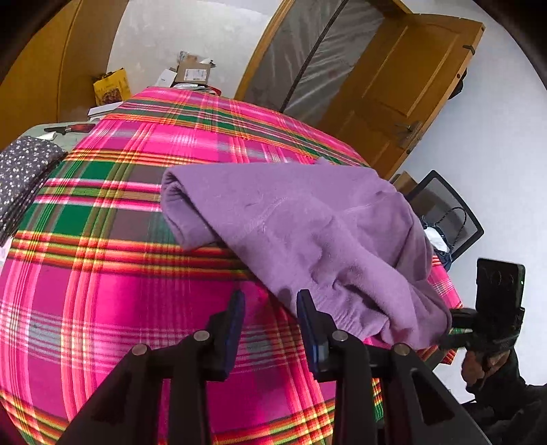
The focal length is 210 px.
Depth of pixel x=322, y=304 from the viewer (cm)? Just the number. 14.9
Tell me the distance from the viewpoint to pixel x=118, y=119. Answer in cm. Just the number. 24.4
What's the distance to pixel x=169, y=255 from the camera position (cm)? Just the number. 15.3
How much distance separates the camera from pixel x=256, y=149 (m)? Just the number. 0.341
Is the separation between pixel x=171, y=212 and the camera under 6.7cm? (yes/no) no
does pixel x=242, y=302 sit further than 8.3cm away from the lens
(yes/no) yes
